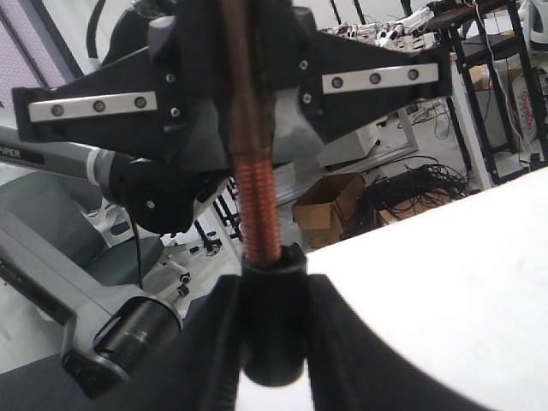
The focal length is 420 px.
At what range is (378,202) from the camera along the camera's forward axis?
2006mm

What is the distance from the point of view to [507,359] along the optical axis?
1.277ft

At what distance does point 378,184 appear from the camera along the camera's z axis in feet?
7.034

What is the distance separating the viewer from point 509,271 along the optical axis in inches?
19.05

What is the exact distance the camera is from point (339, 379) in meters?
0.073

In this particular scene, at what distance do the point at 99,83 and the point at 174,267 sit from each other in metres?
2.697

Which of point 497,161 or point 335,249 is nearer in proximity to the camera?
point 335,249

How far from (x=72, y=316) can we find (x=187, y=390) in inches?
16.33

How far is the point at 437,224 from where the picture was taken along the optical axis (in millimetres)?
628

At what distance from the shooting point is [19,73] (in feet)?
12.016

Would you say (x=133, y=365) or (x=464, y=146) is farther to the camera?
(x=464, y=146)

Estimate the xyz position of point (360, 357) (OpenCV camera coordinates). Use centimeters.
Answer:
(1.5, 3.1, 7.5)

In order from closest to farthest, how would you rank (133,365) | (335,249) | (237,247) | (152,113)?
1. (152,113)
2. (133,365)
3. (335,249)
4. (237,247)

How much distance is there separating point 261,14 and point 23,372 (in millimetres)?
903

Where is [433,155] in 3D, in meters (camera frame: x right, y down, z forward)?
(1.024, -0.197, 2.708)

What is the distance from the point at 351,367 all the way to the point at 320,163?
3285 mm

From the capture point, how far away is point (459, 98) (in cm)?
169.8

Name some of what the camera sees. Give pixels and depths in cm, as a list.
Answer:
- short black sleeve (271, 317): 10.3 cm
